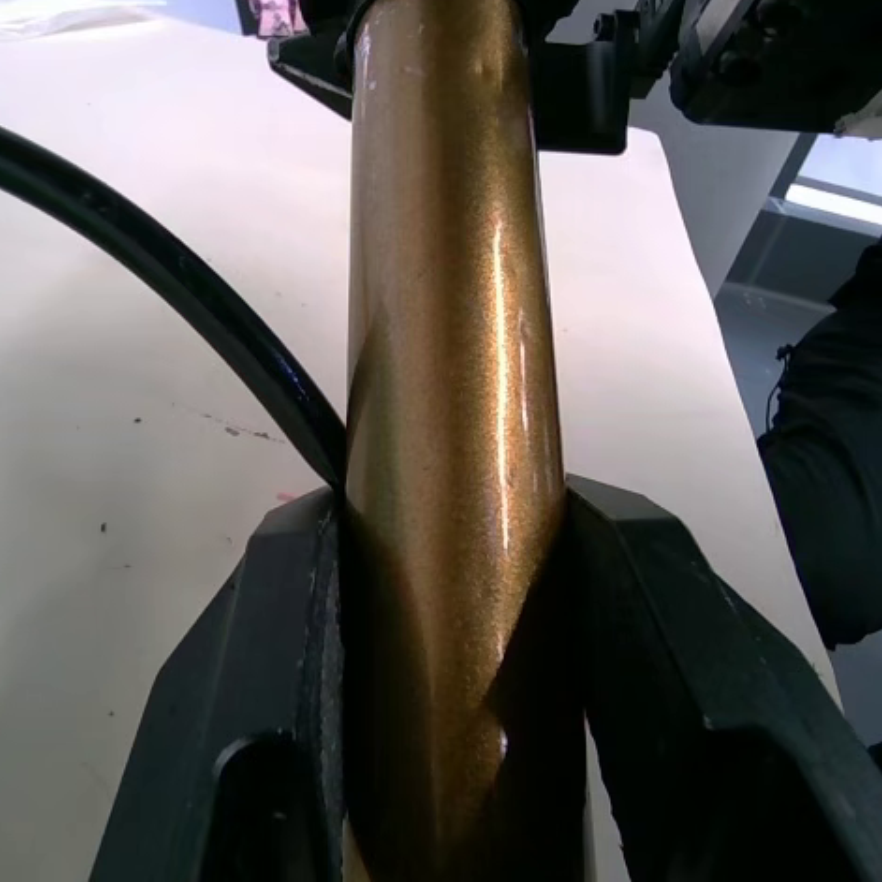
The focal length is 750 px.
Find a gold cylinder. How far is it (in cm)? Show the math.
Position in the image: (454, 418)
Opposite edges: (349, 431), (559, 434)
Span in pixels = √((559 - 349)² + (434 - 431)²) = 210 px
Actual span ≈ 2.5 cm
Distance = focal length × actual span / span in pixels = 750 × 2.5 / 210 = 8.9 cm
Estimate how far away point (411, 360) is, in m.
0.088
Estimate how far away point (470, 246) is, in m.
0.093
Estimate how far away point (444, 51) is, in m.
0.104
